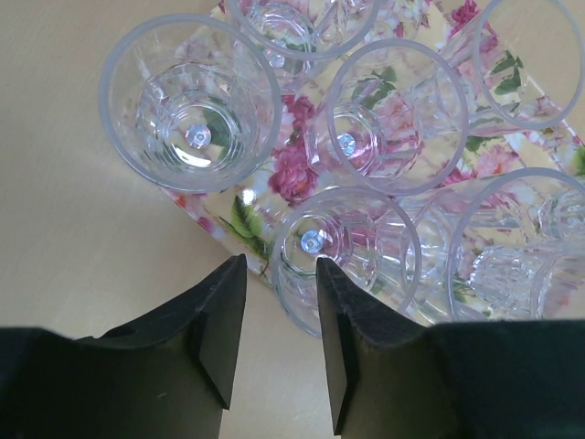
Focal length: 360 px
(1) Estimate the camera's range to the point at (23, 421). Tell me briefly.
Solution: Maybe 3.4 cm.
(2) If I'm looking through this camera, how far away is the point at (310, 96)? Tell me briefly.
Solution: Somewhere near 20.9 cm.
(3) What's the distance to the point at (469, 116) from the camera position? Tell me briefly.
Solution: I'd say 23.4 cm.
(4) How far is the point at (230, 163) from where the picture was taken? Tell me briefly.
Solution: 19.8 cm from the camera.
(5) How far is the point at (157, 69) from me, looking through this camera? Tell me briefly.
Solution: 18.3 cm, roughly.
